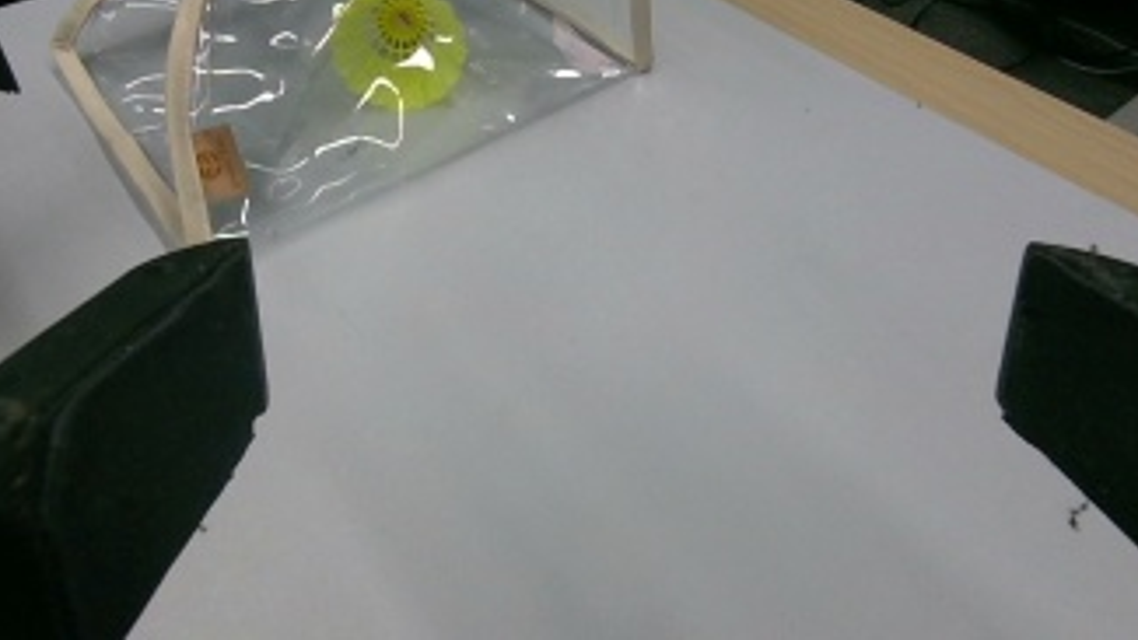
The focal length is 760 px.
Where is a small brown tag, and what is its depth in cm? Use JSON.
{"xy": [215, 141], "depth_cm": 32.0}
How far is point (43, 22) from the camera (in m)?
0.447
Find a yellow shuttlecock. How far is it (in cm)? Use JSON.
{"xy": [400, 47], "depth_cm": 37.9}
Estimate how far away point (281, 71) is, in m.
0.394
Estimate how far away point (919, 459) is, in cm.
25.3
